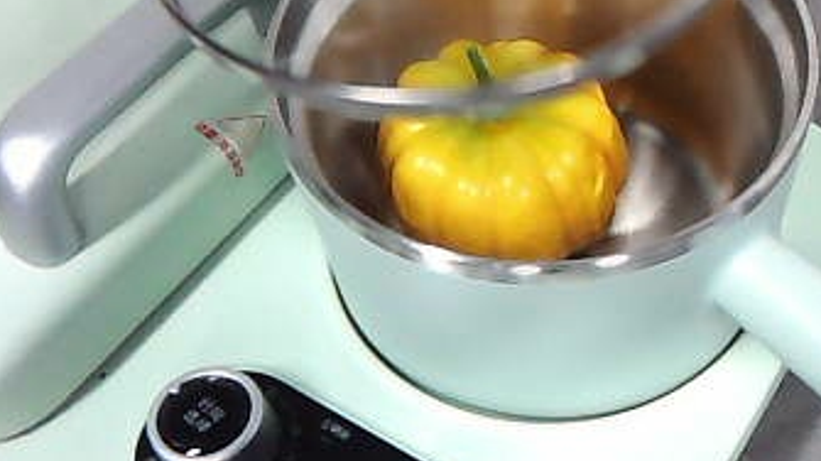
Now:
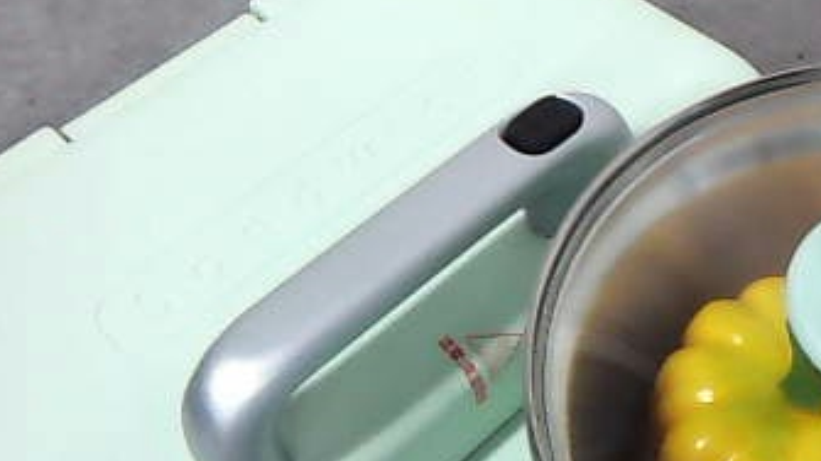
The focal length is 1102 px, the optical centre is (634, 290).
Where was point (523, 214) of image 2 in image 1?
[246, 10]
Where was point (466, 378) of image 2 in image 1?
[224, 153]
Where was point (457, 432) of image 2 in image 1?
[223, 202]
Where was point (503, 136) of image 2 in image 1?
out of view
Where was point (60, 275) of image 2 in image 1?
out of view
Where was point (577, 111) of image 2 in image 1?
out of view
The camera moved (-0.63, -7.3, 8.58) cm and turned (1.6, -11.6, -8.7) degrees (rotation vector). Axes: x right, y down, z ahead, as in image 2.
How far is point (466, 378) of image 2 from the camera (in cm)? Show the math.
Match in image 1: (224, 153)
Lens distortion: small
Corrected for the turn = (224, 153) rotated by (-1.6, 11.6, 8.7) degrees = (485, 149)
Parallax in y = 149 − 378 = -229 px
Pixels from centre = 149 − 290 = -141 px
Depth = (focal length × move down − pixels from centre × move ahead) ÷ parallax = (1102 × (-7.3) − (-141) × 8.58) ÷ (-229) = (-8044.6 − (-1209.78)) ÷ (-229) = -6834.82 ÷ (-229) = 29.8 cm
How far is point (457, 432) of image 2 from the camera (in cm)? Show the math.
Match in image 1: (223, 202)
Lens distortion: small
Corrected for the turn = (223, 202) rotated by (-1.6, 11.6, 8.7) degrees = (477, 195)
Parallax in y = 195 − 432 = -237 px
Pixels from centre = 195 − 290 = -95 px
Depth = (focal length × move down − pixels from centre × move ahead) ÷ parallax = (1102 × (-7.3) − (-95) × 8.58) ÷ (-237) = (-8044.6 − (-815.1)) ÷ (-237) = -7229.5 ÷ (-237) = 30.5 cm
